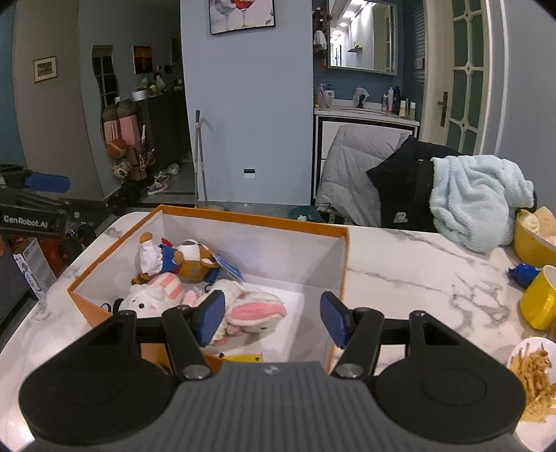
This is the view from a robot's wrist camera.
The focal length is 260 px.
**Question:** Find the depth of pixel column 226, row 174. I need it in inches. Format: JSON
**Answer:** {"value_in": 77.2}

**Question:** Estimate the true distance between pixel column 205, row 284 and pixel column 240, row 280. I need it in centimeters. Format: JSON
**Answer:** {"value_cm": 5.6}

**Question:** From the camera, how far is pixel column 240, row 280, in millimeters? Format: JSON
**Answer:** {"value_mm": 406}

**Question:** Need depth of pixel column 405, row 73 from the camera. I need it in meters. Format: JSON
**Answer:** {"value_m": 1.693}

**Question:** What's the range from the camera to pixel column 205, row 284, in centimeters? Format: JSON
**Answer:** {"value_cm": 40.0}

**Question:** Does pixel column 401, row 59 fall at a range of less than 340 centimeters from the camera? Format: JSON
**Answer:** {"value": true}

